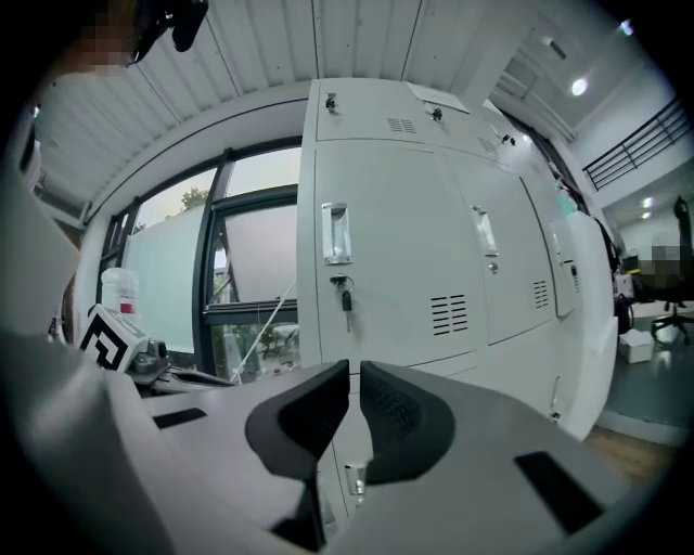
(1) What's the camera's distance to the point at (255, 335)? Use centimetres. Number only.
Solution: 94.6
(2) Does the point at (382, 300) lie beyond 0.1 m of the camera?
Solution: Yes
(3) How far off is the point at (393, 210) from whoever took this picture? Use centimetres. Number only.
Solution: 26.8
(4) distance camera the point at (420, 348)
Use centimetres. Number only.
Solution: 23.3
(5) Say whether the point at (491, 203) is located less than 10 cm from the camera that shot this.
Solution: No
